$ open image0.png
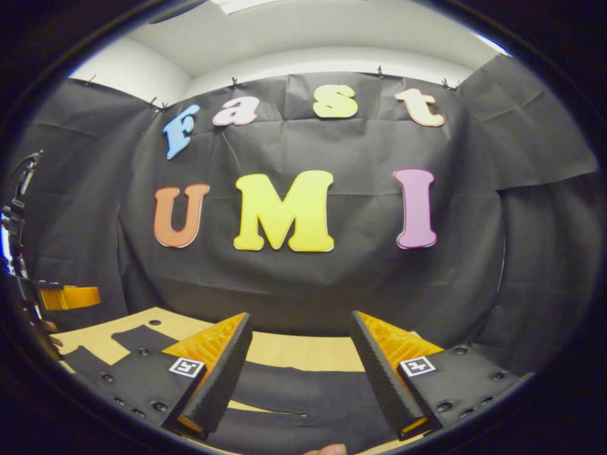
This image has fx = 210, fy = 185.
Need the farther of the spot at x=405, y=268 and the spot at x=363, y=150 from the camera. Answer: the spot at x=363, y=150
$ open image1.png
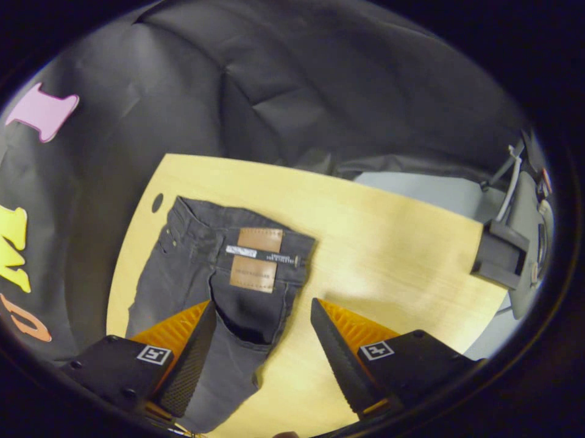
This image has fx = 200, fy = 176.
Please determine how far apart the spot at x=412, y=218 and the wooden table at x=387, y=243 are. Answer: around 3.8 cm
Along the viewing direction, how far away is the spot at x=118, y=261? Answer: around 45.3 cm
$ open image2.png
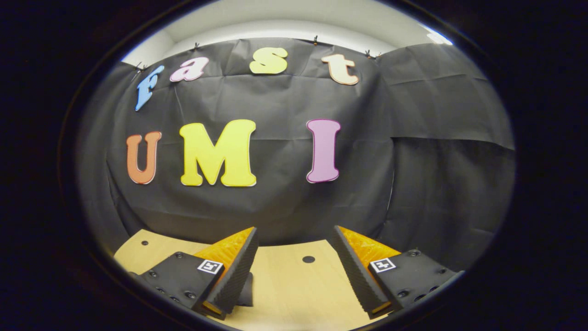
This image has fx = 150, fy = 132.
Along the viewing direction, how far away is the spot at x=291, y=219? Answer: around 69.3 cm
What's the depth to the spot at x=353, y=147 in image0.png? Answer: around 78.1 cm
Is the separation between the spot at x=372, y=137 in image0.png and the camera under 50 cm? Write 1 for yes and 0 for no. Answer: 0
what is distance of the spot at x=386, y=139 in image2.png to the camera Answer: around 69.2 cm
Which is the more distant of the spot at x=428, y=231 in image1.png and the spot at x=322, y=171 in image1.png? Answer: the spot at x=322, y=171 in image1.png
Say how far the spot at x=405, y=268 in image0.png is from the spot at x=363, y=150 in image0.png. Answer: around 56.0 cm
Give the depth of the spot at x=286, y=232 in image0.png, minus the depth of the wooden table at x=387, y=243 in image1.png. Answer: 56.1 cm
